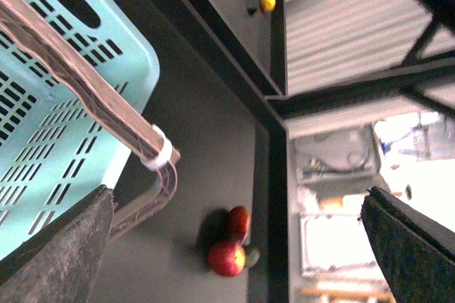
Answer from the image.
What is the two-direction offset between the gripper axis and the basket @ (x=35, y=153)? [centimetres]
Go 21.7 cm left and 14.1 cm down.
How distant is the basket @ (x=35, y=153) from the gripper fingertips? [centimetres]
My estimate: 34.7 cm.
